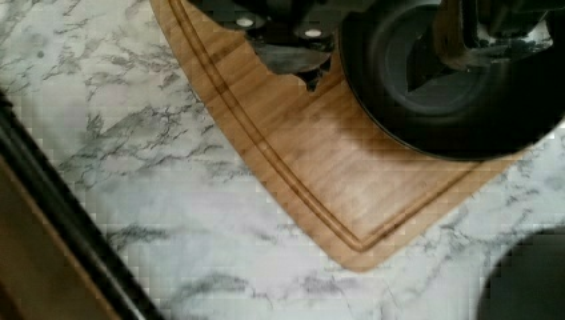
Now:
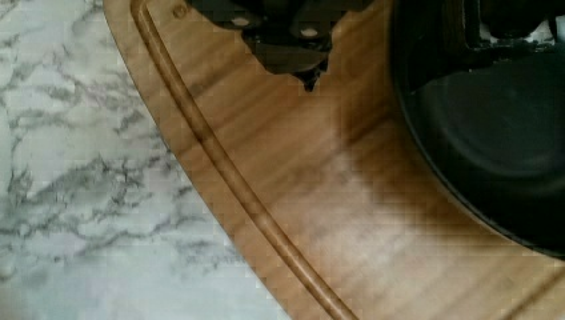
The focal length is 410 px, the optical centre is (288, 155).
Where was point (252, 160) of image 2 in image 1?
[255, 106]
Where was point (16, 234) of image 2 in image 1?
[95, 157]
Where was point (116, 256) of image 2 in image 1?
[164, 171]
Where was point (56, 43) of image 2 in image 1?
[114, 24]
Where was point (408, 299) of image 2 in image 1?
[356, 194]
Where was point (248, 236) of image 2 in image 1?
[253, 156]
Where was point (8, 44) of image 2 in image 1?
[80, 26]
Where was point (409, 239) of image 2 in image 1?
[358, 156]
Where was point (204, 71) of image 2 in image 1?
[221, 45]
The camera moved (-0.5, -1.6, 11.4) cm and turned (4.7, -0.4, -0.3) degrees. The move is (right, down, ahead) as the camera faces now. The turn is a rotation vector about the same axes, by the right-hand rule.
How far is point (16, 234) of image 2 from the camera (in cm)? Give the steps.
In image 1: (95, 157)
Lens distortion: small
With the camera's turn undone = (95, 157) rotated by (-4.7, 0.4, 0.3) degrees = (98, 190)
Parallax in x = 98 - 16 = 82 px
Pixels from centre = 98 - 288 = -190 px
Depth = (focal length * move right - pixels from centre * move ahead) / parallax = (410 * (-0.5) - (-190) * 11.4) / 82 = (-205 - (-2166)) / 82 = 1961 / 82 = 23.9 cm
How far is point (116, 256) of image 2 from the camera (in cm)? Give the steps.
In image 1: (164, 171)
Lens distortion: small
With the camera's turn undone = (164, 171) rotated by (-4.7, 0.4, 0.3) degrees = (166, 204)
Parallax in y = 204 - 256 = -52 px
Pixels from centre = 204 - 155 = 49 px
Depth = (focal length * move down - pixels from centre * move ahead) / parallax = (410 * (-1.6) - 49 * 11.4) / (-52) = (-656 - 558.6) / (-52) = -1214.6 / (-52) = 23.4 cm
